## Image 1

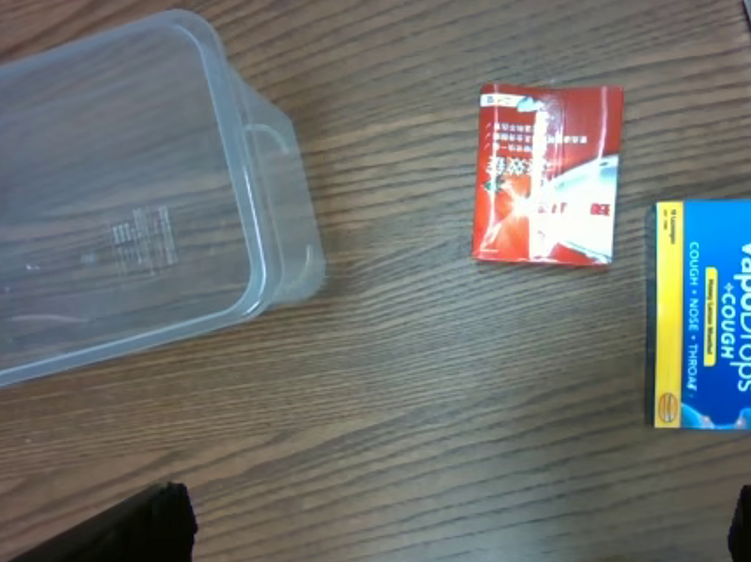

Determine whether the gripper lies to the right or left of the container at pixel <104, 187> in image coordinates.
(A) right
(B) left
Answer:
A
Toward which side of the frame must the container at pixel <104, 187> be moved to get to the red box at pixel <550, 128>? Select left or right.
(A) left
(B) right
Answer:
B
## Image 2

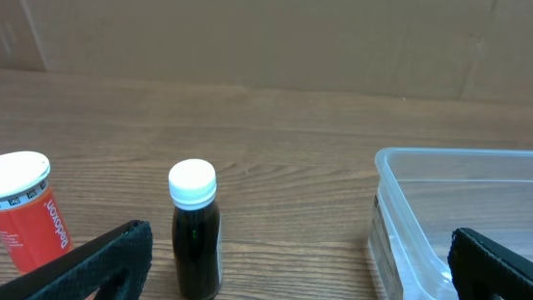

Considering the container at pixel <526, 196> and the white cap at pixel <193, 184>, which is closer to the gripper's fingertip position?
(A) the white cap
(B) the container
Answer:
A
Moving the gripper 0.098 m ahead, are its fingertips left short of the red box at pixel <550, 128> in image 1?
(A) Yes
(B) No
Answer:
A
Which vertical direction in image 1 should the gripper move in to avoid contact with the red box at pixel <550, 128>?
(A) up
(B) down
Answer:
B
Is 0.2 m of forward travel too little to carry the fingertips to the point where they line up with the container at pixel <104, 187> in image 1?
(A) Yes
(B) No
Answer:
A
